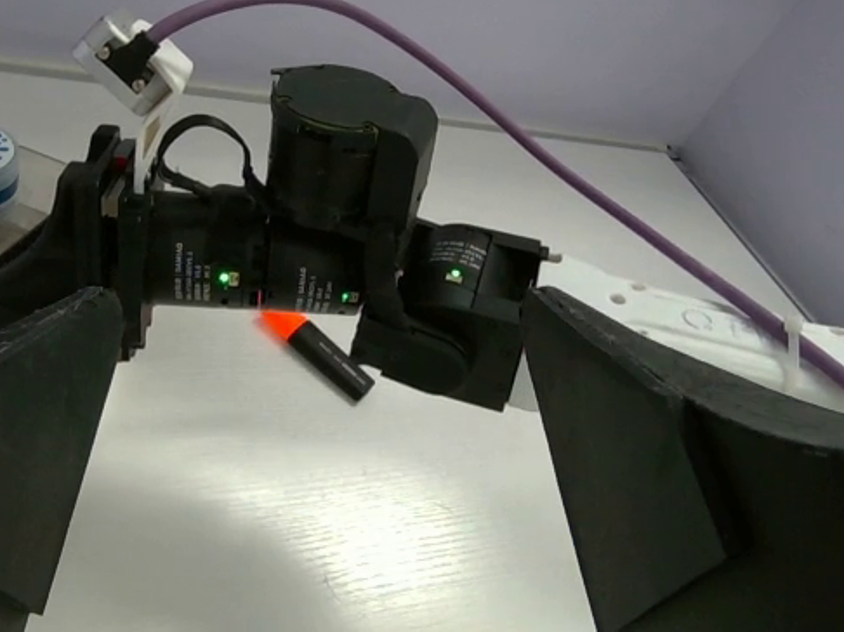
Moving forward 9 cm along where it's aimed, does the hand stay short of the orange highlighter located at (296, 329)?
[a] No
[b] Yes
[b] Yes
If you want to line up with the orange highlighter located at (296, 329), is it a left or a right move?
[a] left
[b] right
[a] left
